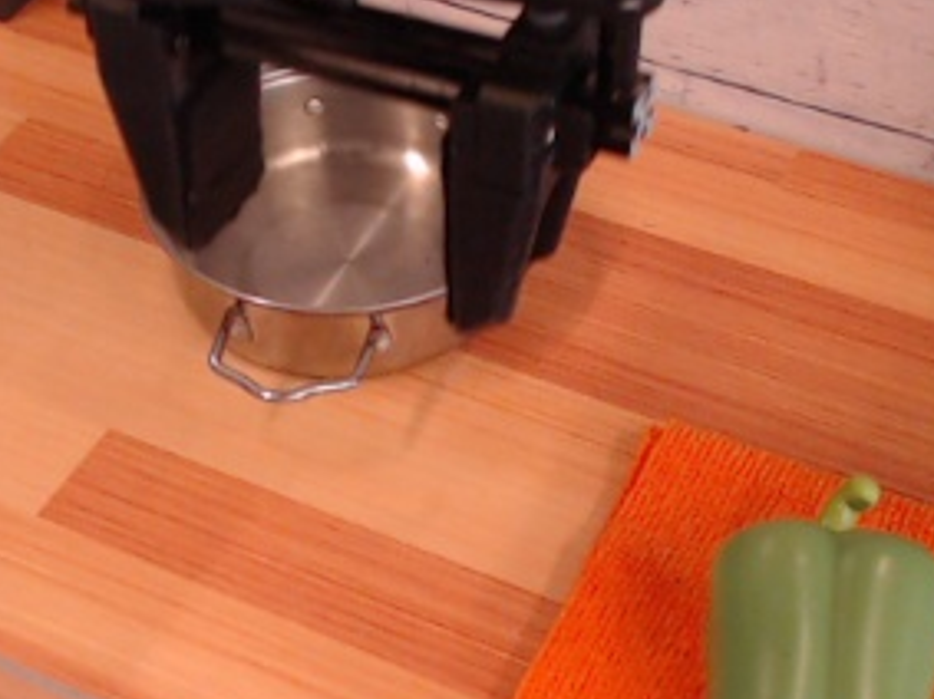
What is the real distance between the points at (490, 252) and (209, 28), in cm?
5.8
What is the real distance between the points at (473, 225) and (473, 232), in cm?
0.1
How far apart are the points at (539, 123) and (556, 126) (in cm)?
0.5
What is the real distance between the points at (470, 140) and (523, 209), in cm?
1.4
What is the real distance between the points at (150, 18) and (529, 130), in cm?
6.5
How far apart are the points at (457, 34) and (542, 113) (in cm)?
2.6
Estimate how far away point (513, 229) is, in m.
0.309
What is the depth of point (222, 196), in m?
0.351
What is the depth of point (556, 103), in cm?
29.4
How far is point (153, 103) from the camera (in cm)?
32.4
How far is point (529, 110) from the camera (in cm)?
29.2
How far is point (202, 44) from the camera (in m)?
0.324
